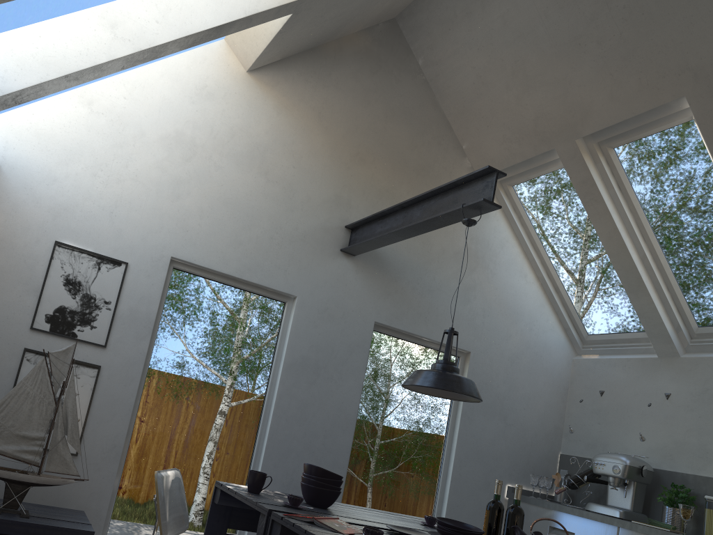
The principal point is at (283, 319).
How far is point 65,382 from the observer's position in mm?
3363

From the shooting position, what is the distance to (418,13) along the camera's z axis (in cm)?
491

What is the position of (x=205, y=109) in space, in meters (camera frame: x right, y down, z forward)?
(-0.52, -1.51, 4.36)

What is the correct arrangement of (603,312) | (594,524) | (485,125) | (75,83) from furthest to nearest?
(603,312)
(485,125)
(594,524)
(75,83)

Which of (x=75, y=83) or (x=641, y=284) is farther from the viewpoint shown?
(x=641, y=284)

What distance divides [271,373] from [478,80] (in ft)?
9.31

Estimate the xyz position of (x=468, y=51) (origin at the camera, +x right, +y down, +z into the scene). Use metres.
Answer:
(1.48, -2.08, 4.74)

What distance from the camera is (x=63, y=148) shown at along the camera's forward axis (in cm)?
394

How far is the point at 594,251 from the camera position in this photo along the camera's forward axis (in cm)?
505

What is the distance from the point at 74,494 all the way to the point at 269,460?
133 centimetres

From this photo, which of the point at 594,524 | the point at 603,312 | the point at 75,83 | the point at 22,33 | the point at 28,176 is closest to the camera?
the point at 22,33

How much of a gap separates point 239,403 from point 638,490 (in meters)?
3.06

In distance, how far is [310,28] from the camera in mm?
4245

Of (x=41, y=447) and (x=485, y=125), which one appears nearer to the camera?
(x=41, y=447)

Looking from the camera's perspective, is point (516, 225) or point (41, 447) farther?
point (516, 225)

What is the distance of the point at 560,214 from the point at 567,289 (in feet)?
2.47

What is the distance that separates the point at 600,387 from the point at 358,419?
2257 millimetres

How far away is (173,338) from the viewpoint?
4.23 metres

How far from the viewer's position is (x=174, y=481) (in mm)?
3251

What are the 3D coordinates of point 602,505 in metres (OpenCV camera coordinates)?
(2.40, 1.40, 4.58)

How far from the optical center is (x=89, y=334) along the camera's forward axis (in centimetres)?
391

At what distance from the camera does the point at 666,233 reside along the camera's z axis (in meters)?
4.47

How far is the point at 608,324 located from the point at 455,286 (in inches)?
56.5
